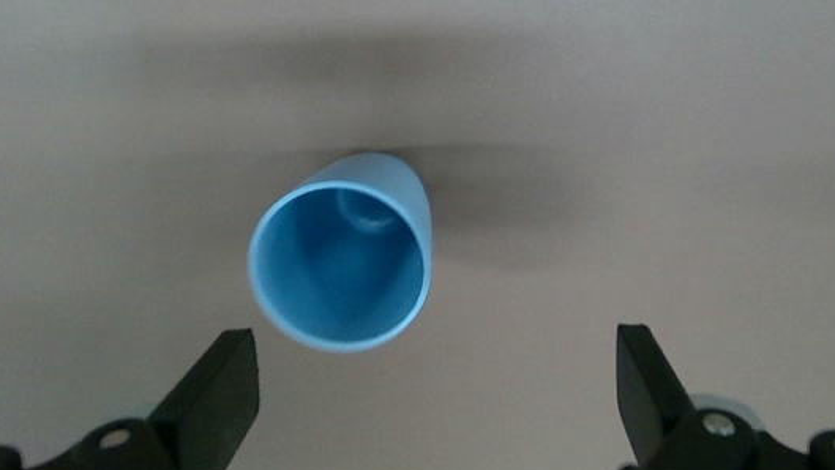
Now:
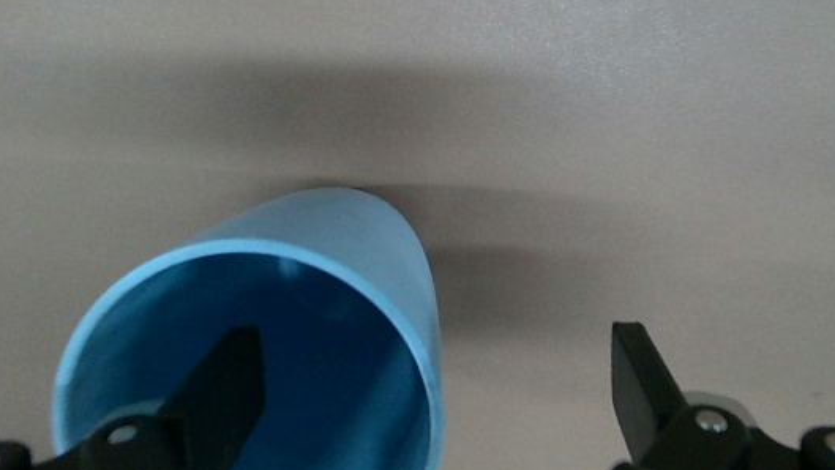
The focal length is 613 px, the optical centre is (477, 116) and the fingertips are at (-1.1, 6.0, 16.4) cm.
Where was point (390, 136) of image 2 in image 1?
[411, 100]
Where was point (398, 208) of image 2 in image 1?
[417, 171]
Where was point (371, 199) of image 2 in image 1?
[396, 162]
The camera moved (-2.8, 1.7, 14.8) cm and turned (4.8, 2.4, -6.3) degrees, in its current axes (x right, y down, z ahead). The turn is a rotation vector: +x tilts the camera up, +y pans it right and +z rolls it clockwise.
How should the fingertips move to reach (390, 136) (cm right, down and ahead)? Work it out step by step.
In image 1: (411, 100)
Lens distortion: small, but the point shifts too little to triangulate reliably
Depth ≈ 21.6 cm
Right of the camera = (x - centre x) * depth / focal length = (390 - 477) * 21.6 / 613 = -3.1 cm
Down from the camera = (y - centre y) * depth / focal length = (136 - 116) * 21.6 / 613 = 0.7 cm
Offset = (right, down, depth) - fingertips = (-3.1, 0.7, 21.6) - (-1.1, 6.0, 16.4) = (-2.0, -5.3, 5.2) cm
Between the fingers? no
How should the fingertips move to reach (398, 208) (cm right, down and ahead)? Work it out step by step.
In image 1: (417, 171)
Lens distortion: small, but the point shifts too little to triangulate reliably
Depth ≈ 21.9 cm
Right of the camera = (x - centre x) * depth / focal length = (398 - 477) * 21.9 / 613 = -2.8 cm
Down from the camera = (y - centre y) * depth / focal length = (208 - 116) * 21.9 / 613 = 3.3 cm
Offset = (right, down, depth) - fingertips = (-2.8, 3.3, 21.9) - (-1.1, 6.0, 16.4) = (-1.7, -2.7, 5.5) cm
Between the fingers? no
